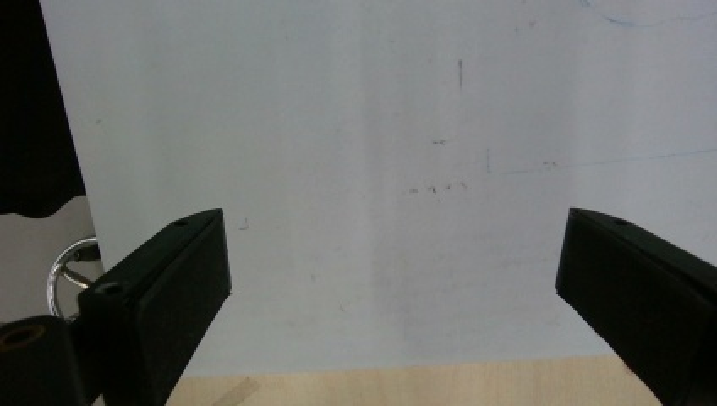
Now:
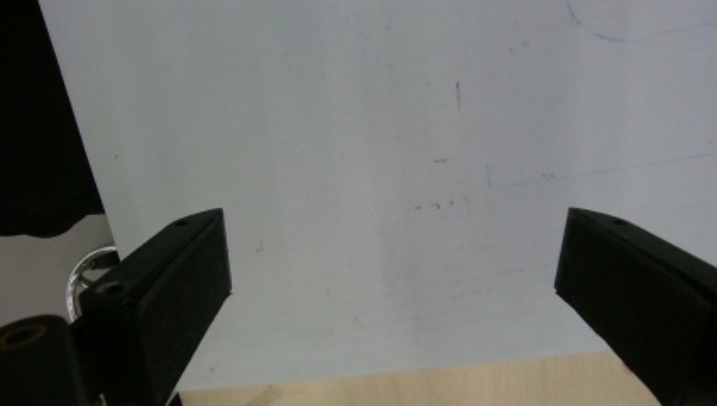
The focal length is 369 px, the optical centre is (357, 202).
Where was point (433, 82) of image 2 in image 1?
[435, 58]
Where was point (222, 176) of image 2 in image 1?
[209, 147]
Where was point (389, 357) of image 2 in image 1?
[375, 351]
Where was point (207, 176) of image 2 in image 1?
[193, 147]
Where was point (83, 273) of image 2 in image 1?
[67, 264]
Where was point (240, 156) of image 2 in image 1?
[229, 127]
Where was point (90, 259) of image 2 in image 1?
[74, 250]
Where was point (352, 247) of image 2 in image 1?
[342, 230]
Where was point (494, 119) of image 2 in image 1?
[497, 101]
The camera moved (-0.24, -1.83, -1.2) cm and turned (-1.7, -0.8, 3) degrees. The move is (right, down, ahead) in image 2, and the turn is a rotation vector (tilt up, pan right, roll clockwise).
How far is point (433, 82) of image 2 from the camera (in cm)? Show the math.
In image 1: (435, 58)
Lens distortion: small
With the camera's turn undone = (435, 58) rotated by (1.7, 0.8, -3) degrees = (433, 41)
Parallax in y = 41 − 82 = -41 px
Pixels from centre = 41 − 202 = -161 px
Depth = (focal length × move down − pixels from centre × move ahead) ÷ parallax = (369 × (-1.83) − (-161) × (-1.2)) ÷ (-41) = (-675.27 − 193.2) ÷ (-41) = -868.47 ÷ (-41) = 21.2 cm
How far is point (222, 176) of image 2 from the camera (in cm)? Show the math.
In image 1: (209, 147)
Lens distortion: small
With the camera's turn undone = (209, 147) rotated by (1.7, 0.8, -3) degrees = (211, 144)
Parallax in y = 144 − 176 = -32 px
Pixels from centre = 144 − 202 = -58 px
Depth = (focal length × move down − pixels from centre × move ahead) ÷ parallax = (369 × (-1.83) − (-58) × (-1.2)) ÷ (-32) = (-675.27 − 69.6) ÷ (-32) = -744.87 ÷ (-32) = 23.3 cm
